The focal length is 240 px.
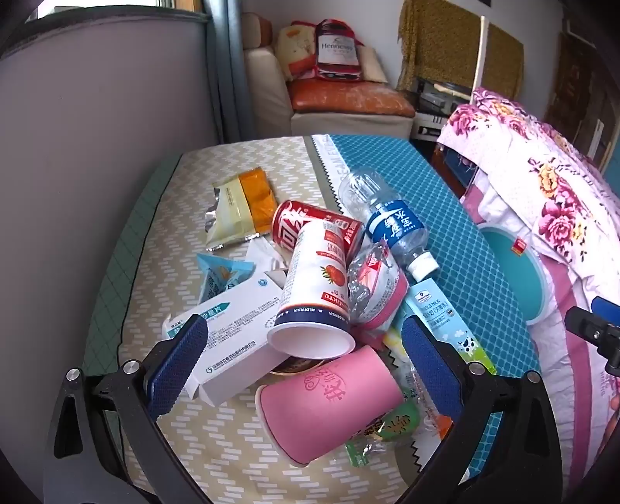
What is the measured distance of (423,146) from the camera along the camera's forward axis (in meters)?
1.393

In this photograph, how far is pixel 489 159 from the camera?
0.539 meters

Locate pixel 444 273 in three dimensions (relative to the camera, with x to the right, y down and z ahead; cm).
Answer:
(17.2, 2.7, 26.9)

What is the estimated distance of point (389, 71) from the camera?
132.1cm

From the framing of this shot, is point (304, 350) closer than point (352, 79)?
Yes

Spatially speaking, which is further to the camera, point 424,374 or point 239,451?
point 239,451

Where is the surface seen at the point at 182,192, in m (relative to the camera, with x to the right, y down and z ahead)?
(-0.224, -0.105, 0.369)

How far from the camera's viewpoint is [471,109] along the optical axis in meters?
0.611

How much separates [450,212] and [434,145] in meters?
1.410

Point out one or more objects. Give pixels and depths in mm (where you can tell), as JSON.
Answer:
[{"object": "milk carton", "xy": [446, 322], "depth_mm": 184}, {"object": "clear water bottle", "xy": [388, 217]}, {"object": "grey wall", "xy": [96, 155]}, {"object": "white medicine box", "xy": [232, 338], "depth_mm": 165}, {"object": "white strawberry cup", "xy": [316, 295], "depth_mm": 152}, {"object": "sofa", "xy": [349, 104], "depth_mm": 980}]

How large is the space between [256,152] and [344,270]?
0.362 metres

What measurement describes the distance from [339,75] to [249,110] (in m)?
0.593

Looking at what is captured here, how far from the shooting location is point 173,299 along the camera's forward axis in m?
0.245

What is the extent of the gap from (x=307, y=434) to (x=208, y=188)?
0.381m

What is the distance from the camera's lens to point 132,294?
0.245m

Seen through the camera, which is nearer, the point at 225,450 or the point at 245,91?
the point at 225,450

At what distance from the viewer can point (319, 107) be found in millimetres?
979

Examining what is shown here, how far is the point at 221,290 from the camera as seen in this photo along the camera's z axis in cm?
23.8
